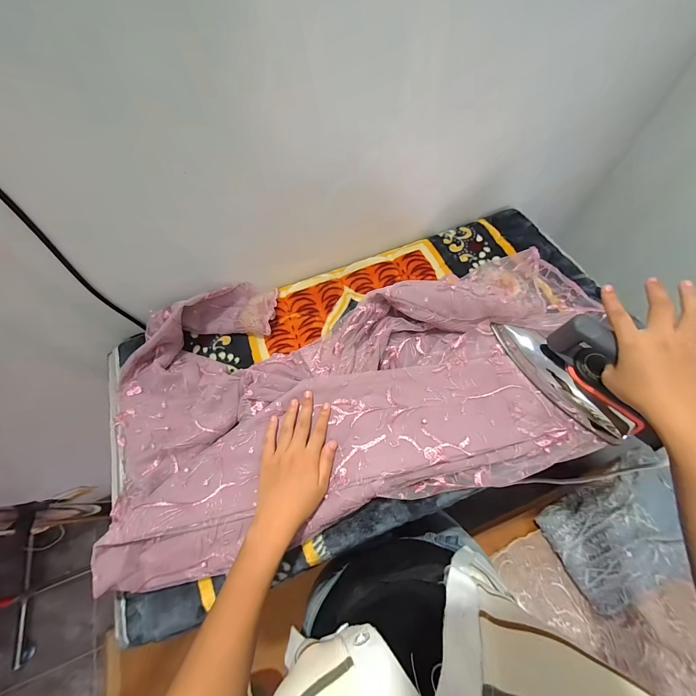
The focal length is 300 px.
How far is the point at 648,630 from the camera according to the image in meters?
0.615

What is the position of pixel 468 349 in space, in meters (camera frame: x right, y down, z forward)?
(0.172, 0.002, 0.424)

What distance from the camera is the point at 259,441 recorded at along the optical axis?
0.374m

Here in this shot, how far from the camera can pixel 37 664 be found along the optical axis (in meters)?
1.070

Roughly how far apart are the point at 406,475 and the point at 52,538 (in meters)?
1.630

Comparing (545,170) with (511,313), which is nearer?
(511,313)

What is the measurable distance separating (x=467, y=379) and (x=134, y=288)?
0.483 meters

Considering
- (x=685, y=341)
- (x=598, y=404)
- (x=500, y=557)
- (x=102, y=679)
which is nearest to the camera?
(x=685, y=341)

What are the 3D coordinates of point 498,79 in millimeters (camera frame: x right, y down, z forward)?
(364, -651, 714)

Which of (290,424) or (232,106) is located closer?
(290,424)

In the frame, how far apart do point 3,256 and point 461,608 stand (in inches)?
26.73

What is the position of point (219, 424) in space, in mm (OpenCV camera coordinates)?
(-168, 100, 385)

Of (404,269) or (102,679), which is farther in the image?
(102,679)

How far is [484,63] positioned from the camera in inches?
28.41

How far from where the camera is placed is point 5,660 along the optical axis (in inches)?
41.96

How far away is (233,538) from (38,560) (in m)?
1.534

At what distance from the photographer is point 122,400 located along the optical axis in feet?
1.303

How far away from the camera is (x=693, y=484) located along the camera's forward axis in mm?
273

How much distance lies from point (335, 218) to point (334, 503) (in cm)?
44.5

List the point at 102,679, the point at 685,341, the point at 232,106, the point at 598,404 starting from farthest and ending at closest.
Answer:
the point at 102,679, the point at 232,106, the point at 598,404, the point at 685,341

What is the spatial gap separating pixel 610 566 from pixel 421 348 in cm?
66.6

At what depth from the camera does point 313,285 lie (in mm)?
526

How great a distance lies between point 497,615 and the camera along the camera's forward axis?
204mm
